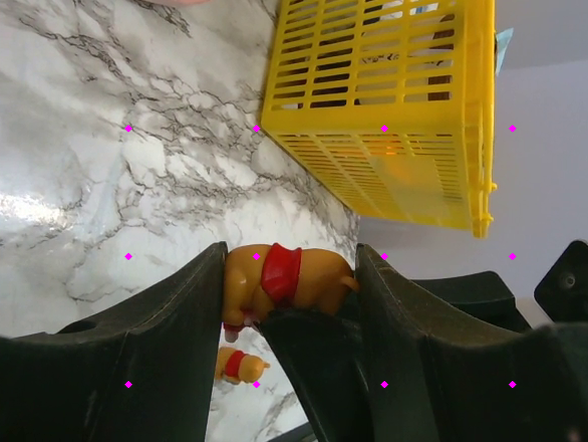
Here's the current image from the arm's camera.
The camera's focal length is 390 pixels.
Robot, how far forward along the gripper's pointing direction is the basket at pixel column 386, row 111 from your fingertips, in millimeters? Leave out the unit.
219
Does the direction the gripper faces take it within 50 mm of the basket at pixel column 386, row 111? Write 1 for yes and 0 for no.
0
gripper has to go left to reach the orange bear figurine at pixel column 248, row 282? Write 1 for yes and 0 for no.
1
